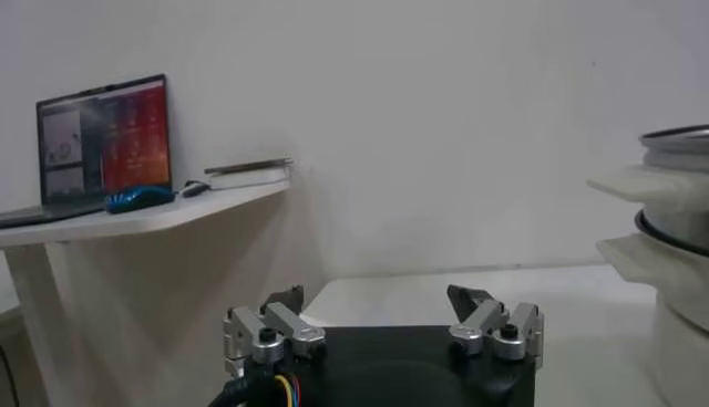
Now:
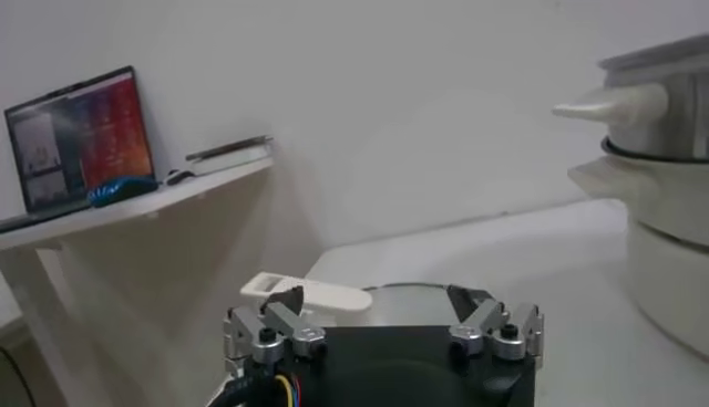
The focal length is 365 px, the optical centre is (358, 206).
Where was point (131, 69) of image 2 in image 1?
[163, 77]
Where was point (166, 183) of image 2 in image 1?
[182, 194]
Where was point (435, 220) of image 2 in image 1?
[447, 263]
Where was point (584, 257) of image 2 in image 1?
[602, 327]
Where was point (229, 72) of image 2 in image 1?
[258, 92]
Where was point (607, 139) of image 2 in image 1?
[642, 216]
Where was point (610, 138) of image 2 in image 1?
[647, 216]
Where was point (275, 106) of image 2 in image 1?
[299, 130]
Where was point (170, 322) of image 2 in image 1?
[164, 331]
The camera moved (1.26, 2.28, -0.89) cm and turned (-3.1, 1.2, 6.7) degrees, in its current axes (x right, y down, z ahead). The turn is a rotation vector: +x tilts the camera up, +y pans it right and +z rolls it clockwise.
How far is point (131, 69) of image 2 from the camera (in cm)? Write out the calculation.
Match in image 1: (163, 77)
Lens distortion: small
Without the rotation = (163, 77) rotated by (3.1, -1.2, -6.7) degrees = (134, 78)
Parallax in y = 78 − 69 = 9 px, too small to triangulate
Estimated depth ≈ 73.9 cm
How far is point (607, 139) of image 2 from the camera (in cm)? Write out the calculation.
Match in image 1: (642, 216)
Lens distortion: small
Without the rotation = (642, 216) rotated by (3.1, -1.2, -6.7) degrees = (629, 164)
Parallax in y = 164 − 139 = 25 px
Pixels from centre = 164 − 206 = -42 px
Depth = (focal length × move down − pixels from centre × move ahead) ÷ parallax = (365 × 2.28 − (-42) × (-0.89)) ÷ 25 = (832.2 − 37.38) ÷ 25 = 794.82 ÷ 25 = 31.8 cm
